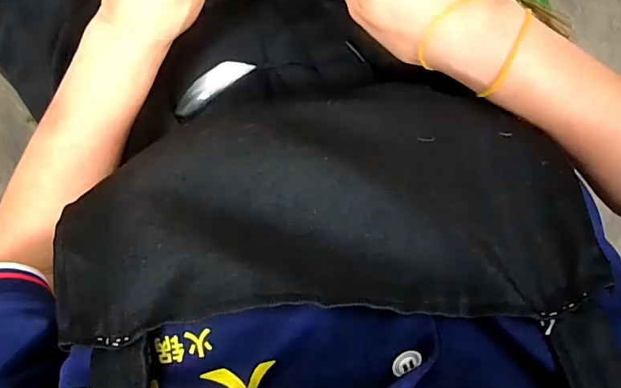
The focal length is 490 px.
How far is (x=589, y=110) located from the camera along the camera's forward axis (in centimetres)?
23.6

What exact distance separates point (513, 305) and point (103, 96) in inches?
9.42

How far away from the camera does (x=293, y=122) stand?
0.229 meters

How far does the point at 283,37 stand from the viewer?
36.4cm

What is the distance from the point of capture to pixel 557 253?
18.6 cm

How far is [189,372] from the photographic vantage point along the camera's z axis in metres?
0.166

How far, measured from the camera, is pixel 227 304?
0.538ft

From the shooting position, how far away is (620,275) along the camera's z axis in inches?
7.23

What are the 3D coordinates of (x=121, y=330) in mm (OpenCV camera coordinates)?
(-66, 52, 167)

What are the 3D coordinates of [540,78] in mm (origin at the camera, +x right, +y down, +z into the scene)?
(122, -54, 233)

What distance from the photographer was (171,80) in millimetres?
351

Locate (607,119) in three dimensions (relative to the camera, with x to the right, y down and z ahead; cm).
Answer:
(16.7, -3.1, 23.7)

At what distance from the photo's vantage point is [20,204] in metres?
0.274
